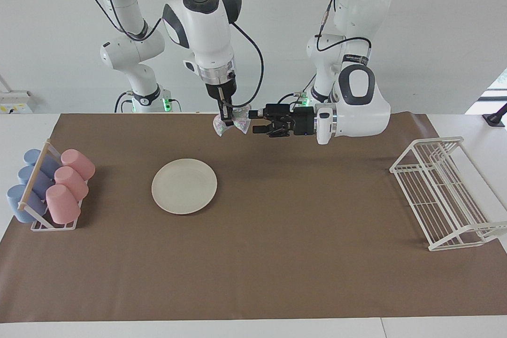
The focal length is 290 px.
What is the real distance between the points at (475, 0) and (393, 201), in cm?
132.6
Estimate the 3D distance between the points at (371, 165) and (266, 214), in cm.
46.3
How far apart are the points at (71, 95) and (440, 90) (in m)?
2.507
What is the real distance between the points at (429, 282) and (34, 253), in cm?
118.8
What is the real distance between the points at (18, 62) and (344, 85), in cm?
188.0
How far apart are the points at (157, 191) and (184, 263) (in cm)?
26.7
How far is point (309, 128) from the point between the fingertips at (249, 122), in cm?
15.9
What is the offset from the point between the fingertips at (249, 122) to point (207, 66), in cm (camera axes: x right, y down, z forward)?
-9.7, -9.2, -16.5
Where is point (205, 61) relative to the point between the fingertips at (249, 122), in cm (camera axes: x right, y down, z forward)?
-10.0, -10.1, -17.4
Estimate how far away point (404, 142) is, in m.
1.152
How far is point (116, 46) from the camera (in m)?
1.065
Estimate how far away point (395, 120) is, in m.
1.245
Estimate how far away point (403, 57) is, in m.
1.770
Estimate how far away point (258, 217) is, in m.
0.966
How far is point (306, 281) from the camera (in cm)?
84.8
